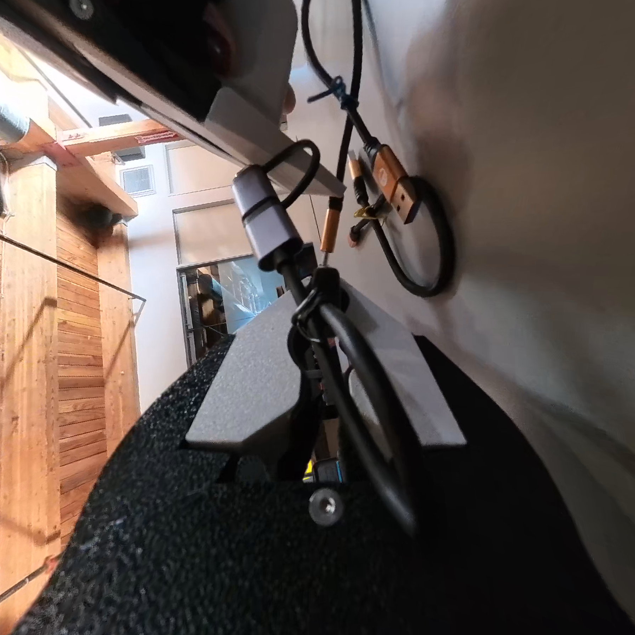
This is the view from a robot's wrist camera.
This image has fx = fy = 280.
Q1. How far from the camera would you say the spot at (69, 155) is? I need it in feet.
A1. 10.3

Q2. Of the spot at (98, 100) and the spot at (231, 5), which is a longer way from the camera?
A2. spot at (98, 100)

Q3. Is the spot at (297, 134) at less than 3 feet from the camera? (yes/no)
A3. Yes

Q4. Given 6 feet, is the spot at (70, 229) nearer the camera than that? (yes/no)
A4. No

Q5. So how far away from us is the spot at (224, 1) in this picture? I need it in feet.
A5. 0.3

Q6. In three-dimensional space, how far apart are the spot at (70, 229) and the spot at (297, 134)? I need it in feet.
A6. 15.0

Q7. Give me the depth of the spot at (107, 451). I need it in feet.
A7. 11.6

